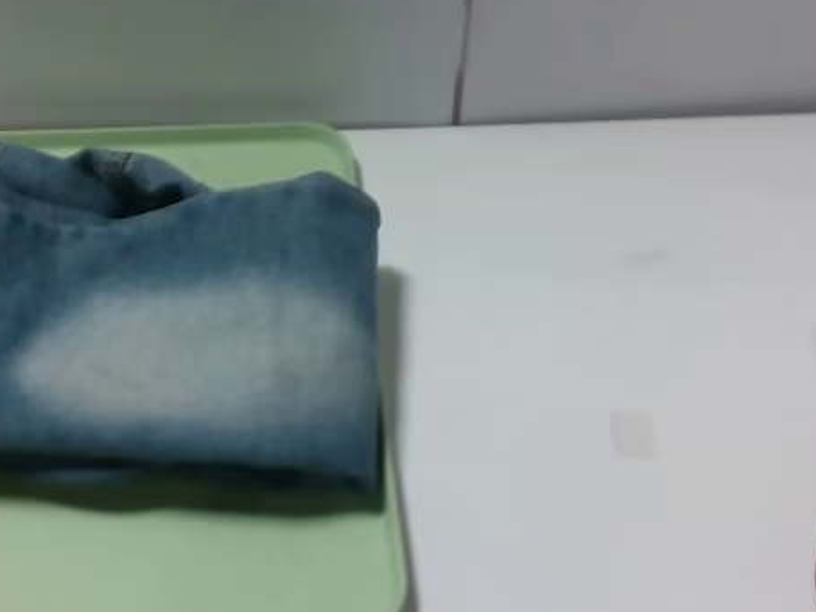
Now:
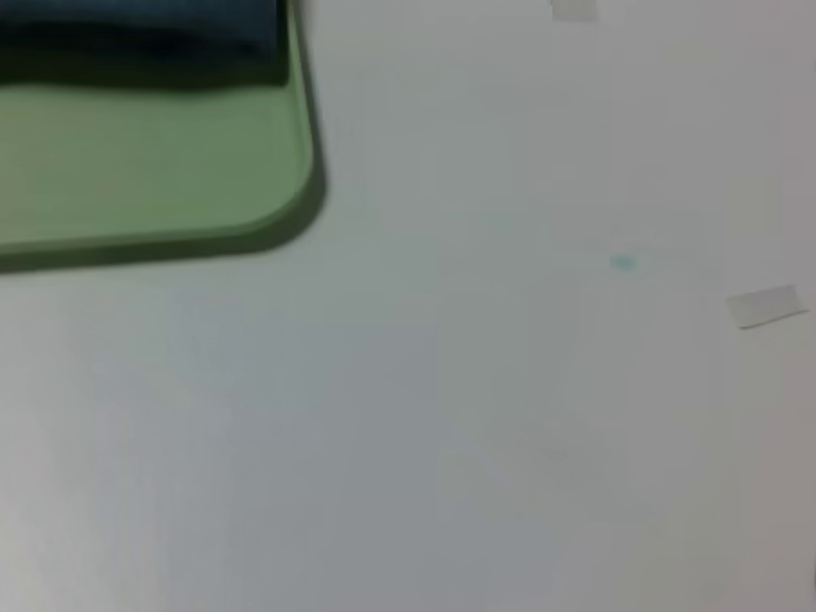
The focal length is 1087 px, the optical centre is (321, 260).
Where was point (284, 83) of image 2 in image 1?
[381, 511]
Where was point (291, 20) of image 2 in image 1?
[389, 454]
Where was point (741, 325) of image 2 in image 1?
out of view
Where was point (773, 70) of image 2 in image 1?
out of view
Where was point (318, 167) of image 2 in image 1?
[410, 593]
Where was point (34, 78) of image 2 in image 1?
[170, 502]
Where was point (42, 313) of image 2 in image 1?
out of view
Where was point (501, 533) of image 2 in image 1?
out of view
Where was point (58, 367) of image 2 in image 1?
out of view
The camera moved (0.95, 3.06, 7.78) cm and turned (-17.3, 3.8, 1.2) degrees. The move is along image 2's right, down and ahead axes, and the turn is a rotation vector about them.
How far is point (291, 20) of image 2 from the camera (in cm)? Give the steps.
Same point in image 1: (389, 454)
Lens distortion: small
Without the rotation = (389, 454) rotated by (17.3, -3.8, -1.2) degrees = (317, 122)
Shift in y = 122 - 20 = 102 px
Pixels from centre = 122 - 260 = -138 px
Depth = (focal length × move down - pixels from centre × move ahead) / shift = (1087 × 3.06 - (-138) × 7.78) / 102 = (3326.22 - (-1073.64)) / 102 = 4399.86 / 102 = 43.1 cm
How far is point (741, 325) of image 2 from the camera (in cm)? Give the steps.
Same point in image 1: out of view, so can't triangulate
Depth by eye ≈ 38.4 cm
